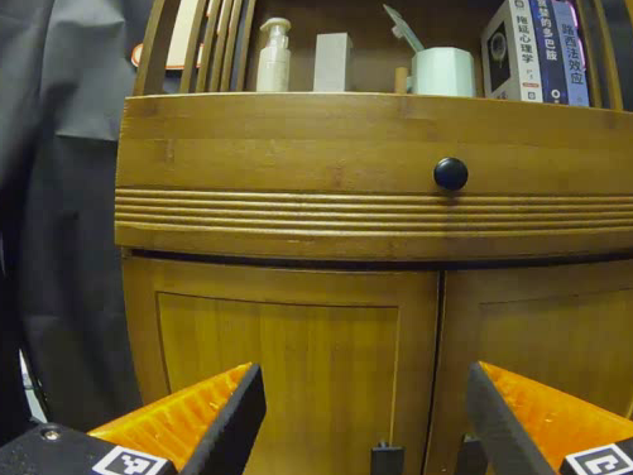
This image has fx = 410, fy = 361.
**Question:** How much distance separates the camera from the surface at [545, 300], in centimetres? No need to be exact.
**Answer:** approx. 30 centimetres

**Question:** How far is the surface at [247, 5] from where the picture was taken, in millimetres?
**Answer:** approx. 623 millimetres

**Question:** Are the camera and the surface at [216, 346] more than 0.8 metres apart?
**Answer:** no

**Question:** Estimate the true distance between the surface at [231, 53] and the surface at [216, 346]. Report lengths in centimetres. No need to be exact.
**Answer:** approx. 50 centimetres

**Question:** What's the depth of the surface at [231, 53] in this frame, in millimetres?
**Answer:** approx. 573 millimetres

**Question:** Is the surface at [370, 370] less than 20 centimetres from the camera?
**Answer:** no

